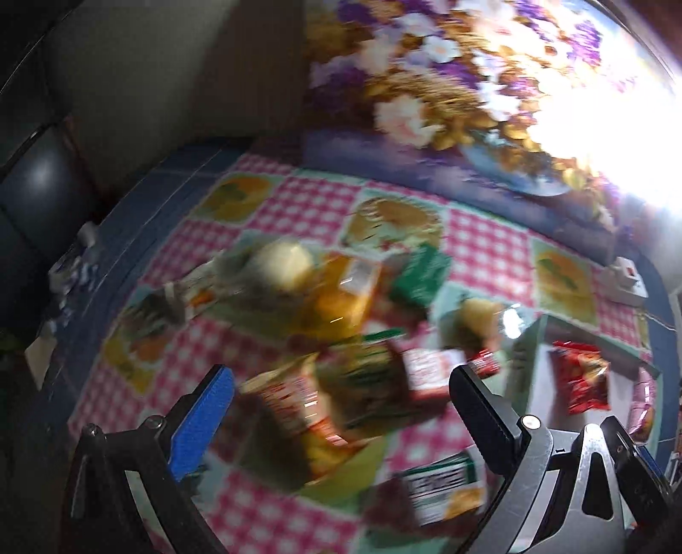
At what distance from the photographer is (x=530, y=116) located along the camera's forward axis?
0.656 feet

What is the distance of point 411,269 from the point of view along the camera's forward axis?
0.803 ft

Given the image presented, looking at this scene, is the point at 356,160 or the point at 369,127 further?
the point at 356,160

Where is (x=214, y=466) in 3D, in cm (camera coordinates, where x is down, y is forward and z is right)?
(15.9, 18.0, -11.5)

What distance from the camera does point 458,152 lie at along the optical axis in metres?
0.280

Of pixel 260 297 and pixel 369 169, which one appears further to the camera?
pixel 369 169

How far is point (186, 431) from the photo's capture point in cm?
6.4

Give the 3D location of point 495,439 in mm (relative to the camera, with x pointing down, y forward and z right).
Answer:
(48, 65, 51)

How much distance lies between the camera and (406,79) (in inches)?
9.39

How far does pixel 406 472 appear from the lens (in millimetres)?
155

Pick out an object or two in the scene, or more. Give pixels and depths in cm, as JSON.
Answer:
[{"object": "box", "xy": [521, 362], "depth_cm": 21.2}, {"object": "yellow pack", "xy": [341, 298], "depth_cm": 20.6}, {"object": "red-and-white pack", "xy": [426, 371], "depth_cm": 17.8}, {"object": "green pack", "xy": [420, 273], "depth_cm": 24.1}]

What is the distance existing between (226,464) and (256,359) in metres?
0.107

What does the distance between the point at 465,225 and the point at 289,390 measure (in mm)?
283

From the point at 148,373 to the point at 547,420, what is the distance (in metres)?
0.424

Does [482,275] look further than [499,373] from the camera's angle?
Yes

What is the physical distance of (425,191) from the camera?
1.110ft

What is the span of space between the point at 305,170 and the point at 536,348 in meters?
0.394

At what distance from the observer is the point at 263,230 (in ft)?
1.045
